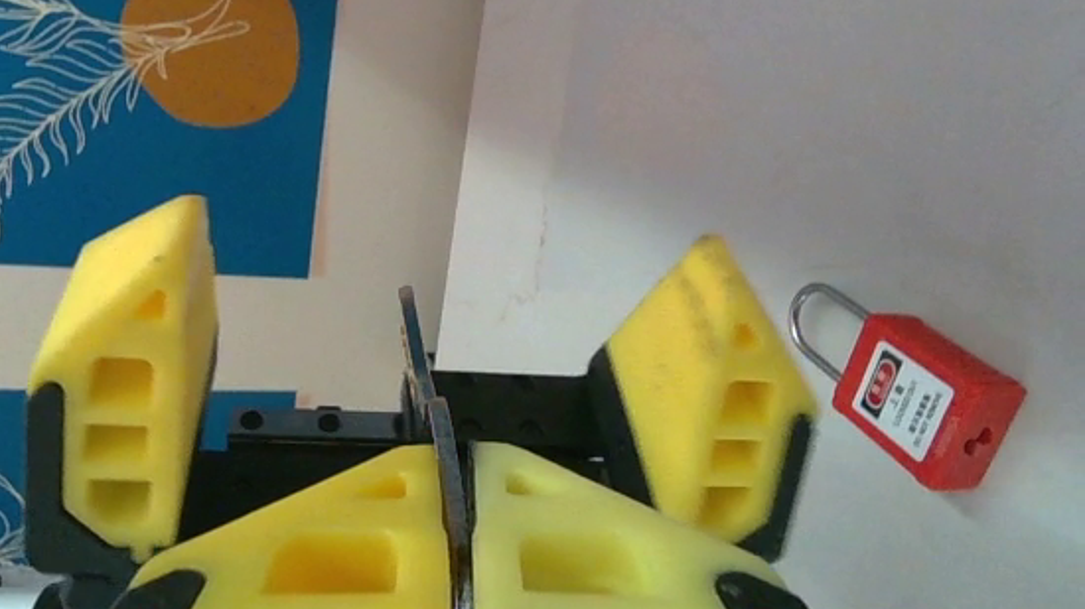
* **the padlock physical width (inches):** 1.6
* **the padlock depth from viewpoint (inches):** 9.5
